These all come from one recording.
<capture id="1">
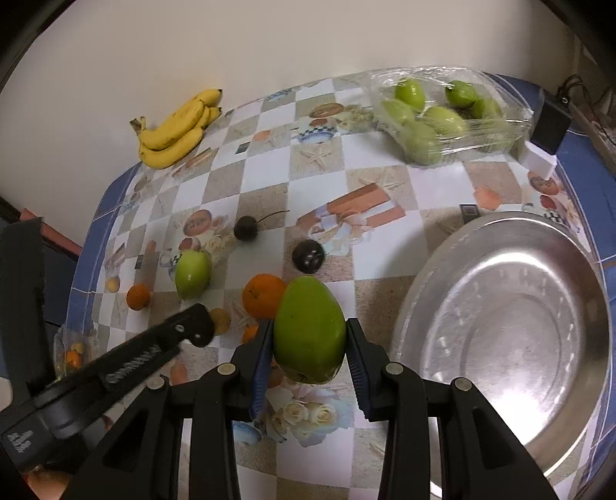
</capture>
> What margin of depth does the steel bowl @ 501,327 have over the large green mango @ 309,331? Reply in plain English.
My estimate is 4 cm.
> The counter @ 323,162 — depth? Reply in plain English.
It's about 25 cm away.
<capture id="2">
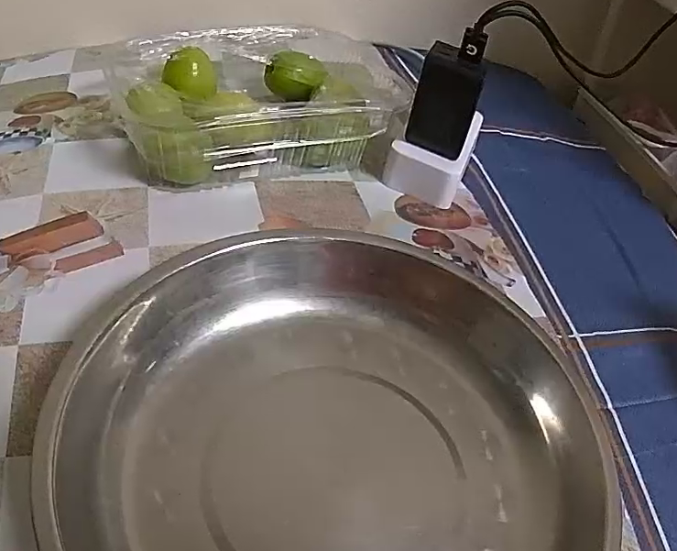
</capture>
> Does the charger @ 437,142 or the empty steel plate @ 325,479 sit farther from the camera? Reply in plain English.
The charger, I'd say.
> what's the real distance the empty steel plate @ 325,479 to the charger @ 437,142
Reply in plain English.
My estimate is 23 cm.
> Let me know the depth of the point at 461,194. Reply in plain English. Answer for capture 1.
Estimated at 19 cm.
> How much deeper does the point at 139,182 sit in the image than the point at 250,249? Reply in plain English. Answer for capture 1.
The point at 139,182 is 19 cm farther back.
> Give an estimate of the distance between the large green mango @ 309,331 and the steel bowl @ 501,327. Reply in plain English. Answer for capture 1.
roughly 16 cm
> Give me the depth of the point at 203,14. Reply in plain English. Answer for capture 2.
Around 51 cm.
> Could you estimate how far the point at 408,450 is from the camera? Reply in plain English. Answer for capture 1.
Approximately 4 cm.
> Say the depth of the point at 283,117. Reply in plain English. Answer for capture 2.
Maybe 34 cm.
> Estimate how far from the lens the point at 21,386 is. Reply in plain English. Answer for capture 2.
Approximately 22 cm.
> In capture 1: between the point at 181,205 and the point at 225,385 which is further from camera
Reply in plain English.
My answer is the point at 181,205.
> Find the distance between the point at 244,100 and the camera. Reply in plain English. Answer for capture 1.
Close to 38 cm.
